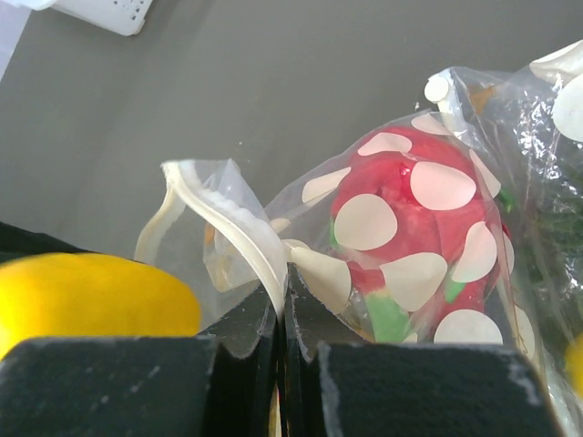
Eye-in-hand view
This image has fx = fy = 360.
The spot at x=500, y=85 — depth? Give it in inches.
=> Roughly 7.1 inches.
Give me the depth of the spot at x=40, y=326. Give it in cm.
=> Roughly 11.1 centimetres.
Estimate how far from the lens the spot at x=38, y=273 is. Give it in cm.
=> Roughly 11.9 centimetres.
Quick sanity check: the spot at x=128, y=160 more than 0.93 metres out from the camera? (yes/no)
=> No.
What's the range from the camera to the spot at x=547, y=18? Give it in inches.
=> Roughly 9.8 inches.
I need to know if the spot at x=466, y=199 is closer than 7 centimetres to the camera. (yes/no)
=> No.
